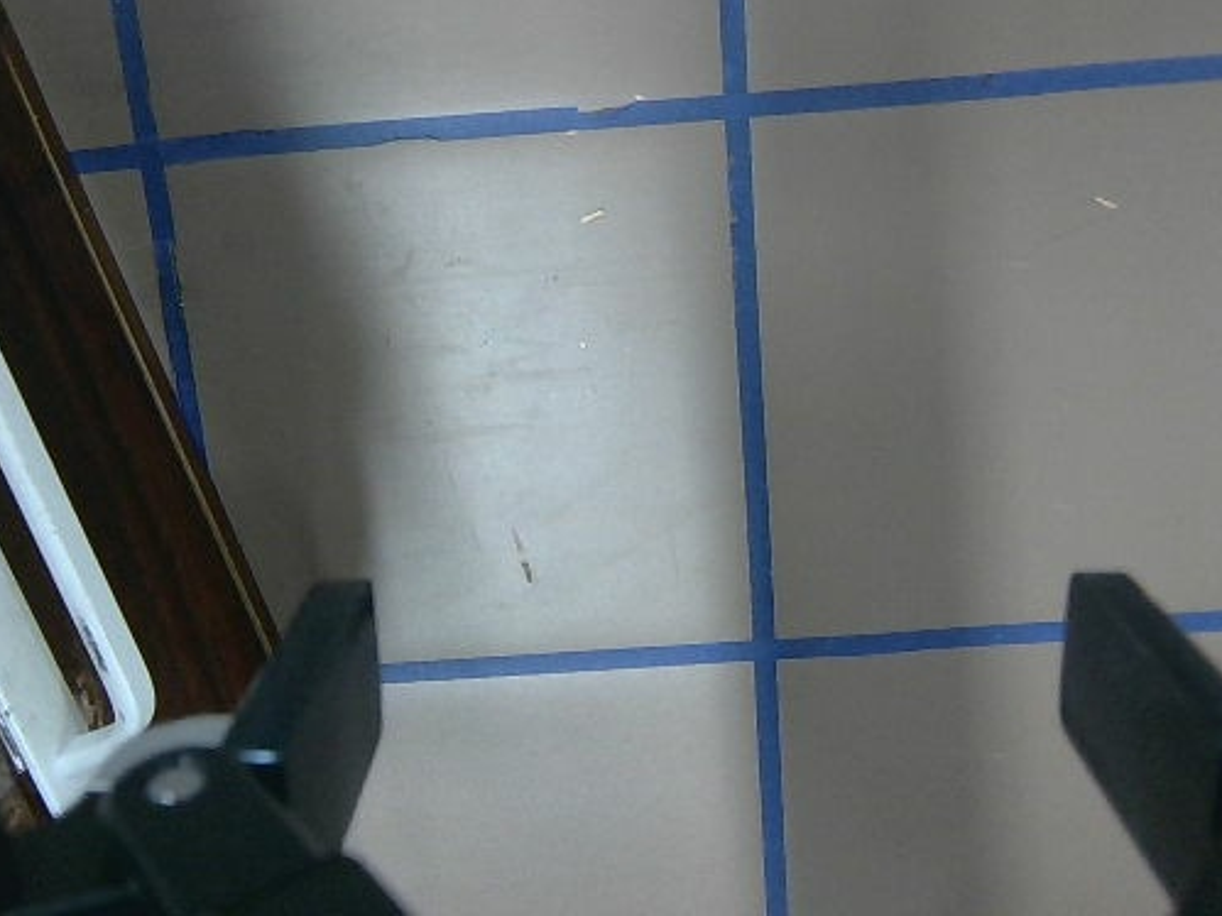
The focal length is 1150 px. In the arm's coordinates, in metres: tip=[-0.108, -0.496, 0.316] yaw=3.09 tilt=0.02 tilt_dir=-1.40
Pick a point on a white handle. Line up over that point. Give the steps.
White handle: at (59, 750)
Spot straight below the gripper: (685, 273)
Offset right in the picture ≈ -0.186 m
Offset up in the picture ≈ -0.115 m
Picture right, in the arm's axes = (cos(yaw), sin(yaw)) = (cos(3.09), sin(3.09)) = (-0.999, 0.052)
Picture up, in the arm's axes = (-sin(yaw), cos(yaw)) = (-0.052, -0.999)
Move = offset right · picture right + offset up · picture up = -0.186 · (-0.999, 0.052) + (-0.115) · (-0.052, -0.999) = (0.192, 0.105) m
Goal = tip + move = (-0.108, -0.496) + (0.192, 0.105) = (0.084, -0.391) m
Length of the move = √(0.192² + 0.105²) = 0.219 m
Already lined up (within 0.02 m)? 0.219 ≥ 0.02, so no
